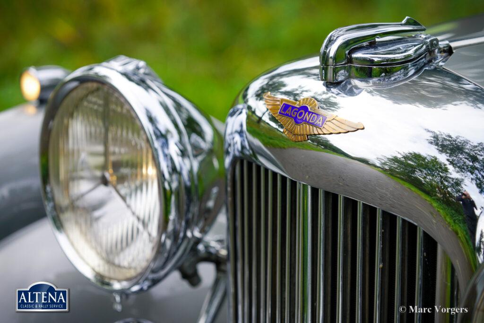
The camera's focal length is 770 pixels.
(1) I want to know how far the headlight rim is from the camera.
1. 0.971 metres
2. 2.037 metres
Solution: 1
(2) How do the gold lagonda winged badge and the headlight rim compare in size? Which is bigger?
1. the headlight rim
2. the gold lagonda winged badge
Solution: 1
